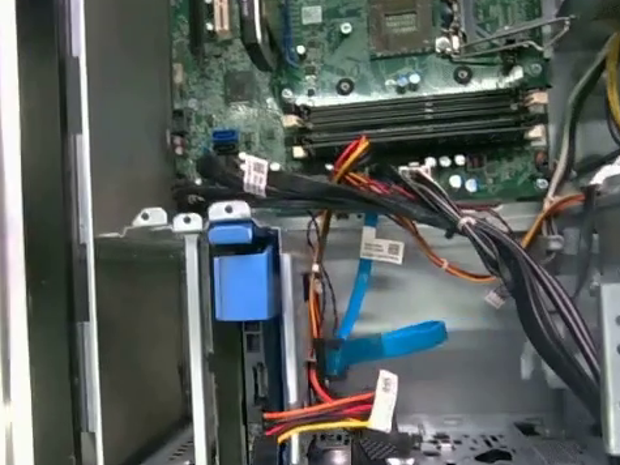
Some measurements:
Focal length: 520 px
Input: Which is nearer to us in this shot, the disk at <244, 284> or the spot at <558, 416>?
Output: disk at <244, 284>
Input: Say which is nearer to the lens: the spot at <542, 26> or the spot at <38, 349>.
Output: spot at <38, 349>
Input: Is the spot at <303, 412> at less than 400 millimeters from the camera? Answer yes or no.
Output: Yes.
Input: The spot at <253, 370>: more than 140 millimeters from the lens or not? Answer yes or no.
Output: Yes.
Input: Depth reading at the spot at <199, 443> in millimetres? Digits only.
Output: 208
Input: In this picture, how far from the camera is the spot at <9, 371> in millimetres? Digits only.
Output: 387
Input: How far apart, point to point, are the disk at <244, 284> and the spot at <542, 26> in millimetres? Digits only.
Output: 245
